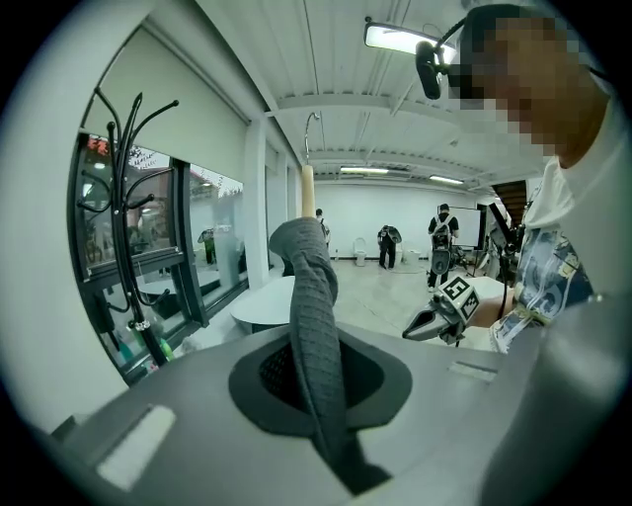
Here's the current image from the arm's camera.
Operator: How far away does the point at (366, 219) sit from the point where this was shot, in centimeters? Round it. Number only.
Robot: 441
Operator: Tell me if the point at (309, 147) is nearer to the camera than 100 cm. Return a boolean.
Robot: false
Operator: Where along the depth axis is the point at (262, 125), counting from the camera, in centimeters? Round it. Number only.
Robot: 146
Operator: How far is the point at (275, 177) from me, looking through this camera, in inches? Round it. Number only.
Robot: 99
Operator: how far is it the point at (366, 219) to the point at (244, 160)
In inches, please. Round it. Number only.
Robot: 149
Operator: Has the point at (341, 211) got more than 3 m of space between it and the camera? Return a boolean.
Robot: true
